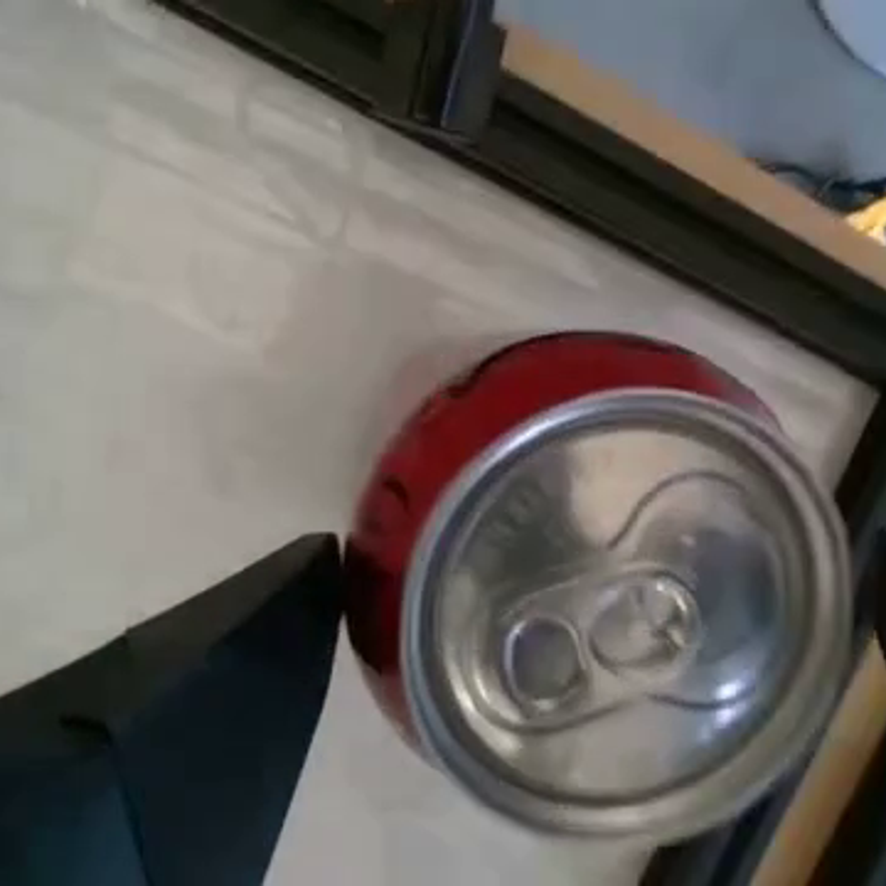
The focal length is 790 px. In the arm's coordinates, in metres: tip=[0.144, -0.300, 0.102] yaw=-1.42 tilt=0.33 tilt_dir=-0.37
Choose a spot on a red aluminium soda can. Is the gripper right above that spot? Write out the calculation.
Red aluminium soda can: pixel (596, 562)
Spot straight below the gripper: (613, 577)
Error right in the image ~ -0.007 m
Error up in the image ~ 0.005 m
Image right, in the arm's axes = (cos(yaw), sin(yaw)) = (cos(-1.42), sin(-1.42)) = (0.150, -0.989)
Image up, in the arm's axes = (-sin(yaw), cos(yaw)) = (0.989, 0.150)
Move = error right * image right + error up * image up = -0.007 * (0.150, -0.989) + 0.005 * (0.989, 0.150) = (0.004, 0.008) m
Goal = tip + move = (0.144, -0.300) + (0.004, 0.008) = (0.148, -0.292) m
Length of the move = sqrt(0.004**2 + 0.008**2) = 0.009 m
Lined up (within 0.02 m)? 0.009 < 0.02, so yes
